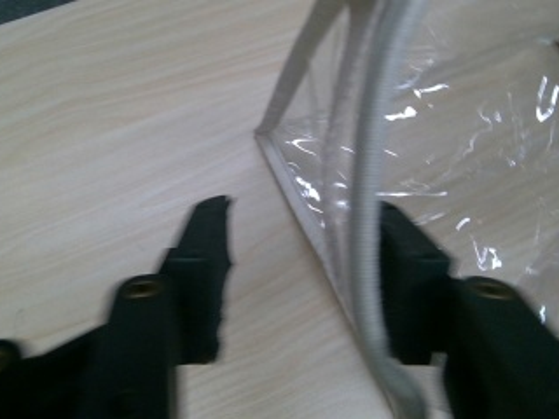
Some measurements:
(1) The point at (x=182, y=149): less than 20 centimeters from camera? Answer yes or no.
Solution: No
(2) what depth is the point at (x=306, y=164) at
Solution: The point at (x=306, y=164) appears at a camera distance of 26.0 centimeters.
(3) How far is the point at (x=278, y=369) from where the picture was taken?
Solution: The distance between the lens and the point at (x=278, y=369) is 22.5 centimeters.
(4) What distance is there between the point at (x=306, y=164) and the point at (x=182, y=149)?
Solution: The 3D distance between the point at (x=306, y=164) and the point at (x=182, y=149) comes to 8.6 centimeters.
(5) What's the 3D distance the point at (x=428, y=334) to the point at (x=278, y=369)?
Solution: Measured in 3D, the distance from the point at (x=428, y=334) to the point at (x=278, y=369) is 16.3 centimeters.
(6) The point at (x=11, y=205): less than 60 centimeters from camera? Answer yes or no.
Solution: Yes
